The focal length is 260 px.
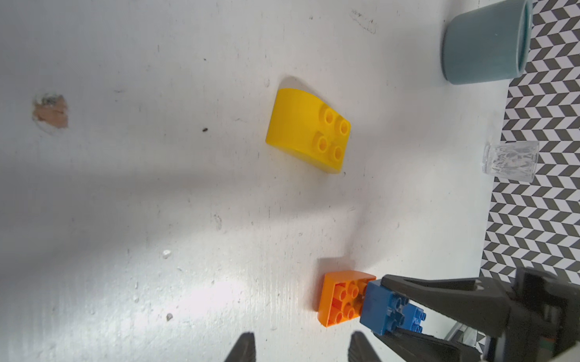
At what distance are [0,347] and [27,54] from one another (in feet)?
0.311

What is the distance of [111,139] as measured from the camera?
0.106 meters

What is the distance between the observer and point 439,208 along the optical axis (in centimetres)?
39.8

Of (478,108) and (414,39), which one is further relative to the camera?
(478,108)

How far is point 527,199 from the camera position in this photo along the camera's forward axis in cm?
65.8

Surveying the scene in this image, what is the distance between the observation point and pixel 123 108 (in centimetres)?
10.8

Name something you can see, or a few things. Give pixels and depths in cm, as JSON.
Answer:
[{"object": "curved yellow brick", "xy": [306, 128], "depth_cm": 15.9}, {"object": "blue brick", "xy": [385, 311], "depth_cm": 19.6}, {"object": "orange brick", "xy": [338, 300], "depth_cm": 19.9}]

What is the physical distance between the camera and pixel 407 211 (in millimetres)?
320

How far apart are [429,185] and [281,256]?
0.265 metres

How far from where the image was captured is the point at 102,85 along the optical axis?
0.337 ft

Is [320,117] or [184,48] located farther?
[320,117]

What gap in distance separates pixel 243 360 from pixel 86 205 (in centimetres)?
8.2

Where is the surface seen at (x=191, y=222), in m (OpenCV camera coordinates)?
(-0.050, 0.021, 0.133)

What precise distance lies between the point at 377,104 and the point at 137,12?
199 mm

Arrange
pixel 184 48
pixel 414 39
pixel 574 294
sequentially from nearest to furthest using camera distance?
pixel 184 48 → pixel 574 294 → pixel 414 39

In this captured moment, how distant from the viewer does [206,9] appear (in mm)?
128

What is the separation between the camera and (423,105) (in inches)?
12.53

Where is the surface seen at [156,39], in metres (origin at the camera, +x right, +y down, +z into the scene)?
(-0.058, -0.057, 0.114)
